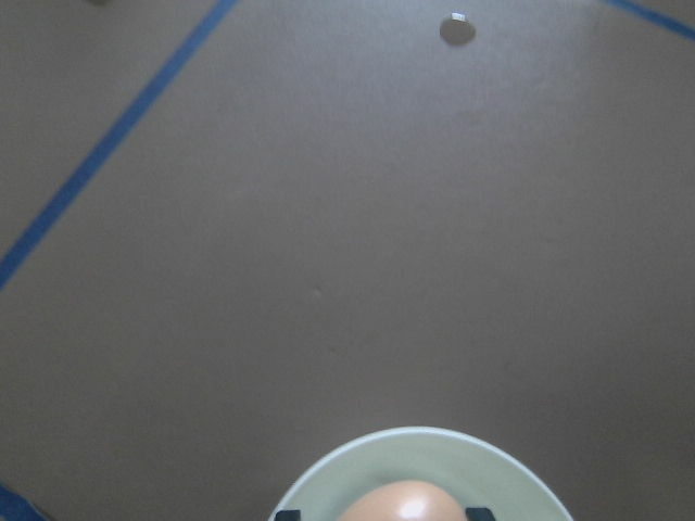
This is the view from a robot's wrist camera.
What is the distance between the camera and the spot at pixel (543, 359), in mm? Return JSON.

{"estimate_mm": 250}

Find the distance between the spot at pixel (148, 127) and the spot at pixel (375, 78). Give it in mm. Return JSON.

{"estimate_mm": 143}

Which is closest to the camera between the spot at pixel (487, 320) and the spot at pixel (42, 77)? Return JSON.

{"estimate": "spot at pixel (487, 320)"}

